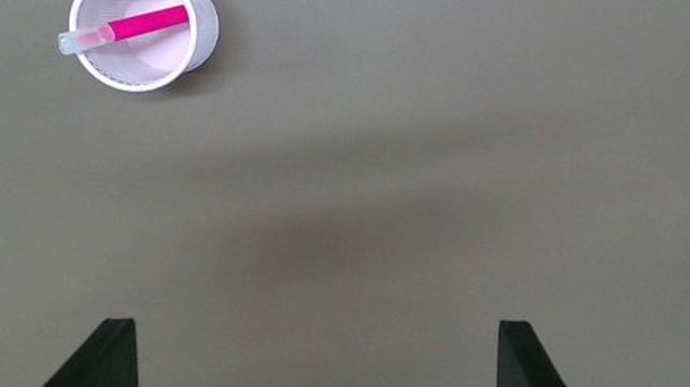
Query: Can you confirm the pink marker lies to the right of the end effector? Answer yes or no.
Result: no
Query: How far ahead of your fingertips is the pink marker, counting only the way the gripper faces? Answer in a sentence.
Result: The gripper's remaining advance to be level with the pink marker is 0.266 m.
